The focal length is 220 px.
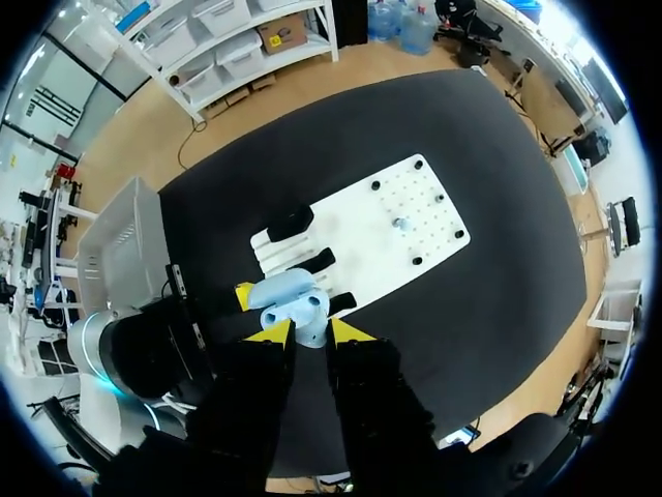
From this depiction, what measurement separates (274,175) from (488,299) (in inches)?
15.56

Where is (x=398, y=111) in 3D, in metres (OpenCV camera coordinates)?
(0.143, -0.232, 0.320)

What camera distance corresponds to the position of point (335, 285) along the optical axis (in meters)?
0.289

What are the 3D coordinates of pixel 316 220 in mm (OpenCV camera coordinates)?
(-3, -30, 307)

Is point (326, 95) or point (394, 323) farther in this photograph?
point (326, 95)

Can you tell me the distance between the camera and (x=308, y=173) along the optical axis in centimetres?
32.6

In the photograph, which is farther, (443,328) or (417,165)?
(417,165)

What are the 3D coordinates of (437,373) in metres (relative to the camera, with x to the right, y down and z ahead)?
(0.180, 0.199, 0.251)

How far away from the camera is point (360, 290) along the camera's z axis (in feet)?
0.930

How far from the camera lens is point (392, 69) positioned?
1.175m

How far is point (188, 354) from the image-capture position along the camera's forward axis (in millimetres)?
152

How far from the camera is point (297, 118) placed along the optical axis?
1.138ft

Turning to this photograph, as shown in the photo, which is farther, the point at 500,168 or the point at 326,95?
the point at 326,95

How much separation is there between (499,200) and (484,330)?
0.217m

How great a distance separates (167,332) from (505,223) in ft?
1.559

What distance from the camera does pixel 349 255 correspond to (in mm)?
293

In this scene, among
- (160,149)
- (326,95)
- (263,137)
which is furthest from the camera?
(160,149)

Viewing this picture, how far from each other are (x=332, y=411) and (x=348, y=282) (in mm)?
212

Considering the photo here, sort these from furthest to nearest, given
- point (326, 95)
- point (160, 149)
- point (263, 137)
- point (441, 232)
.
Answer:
point (160, 149)
point (326, 95)
point (263, 137)
point (441, 232)

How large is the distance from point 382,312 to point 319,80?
1.558 metres

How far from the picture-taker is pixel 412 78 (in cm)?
32.7

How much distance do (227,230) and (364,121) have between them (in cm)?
29.2

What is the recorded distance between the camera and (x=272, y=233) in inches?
11.26
